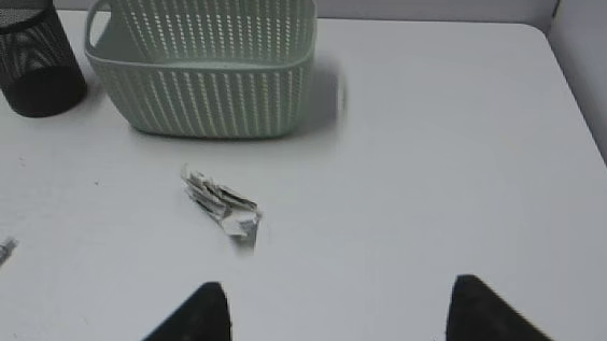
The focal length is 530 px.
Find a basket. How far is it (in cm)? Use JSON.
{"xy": [195, 58], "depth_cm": 60.2}
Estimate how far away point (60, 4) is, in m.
0.674
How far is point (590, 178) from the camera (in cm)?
49.1
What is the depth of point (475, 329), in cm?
10.1
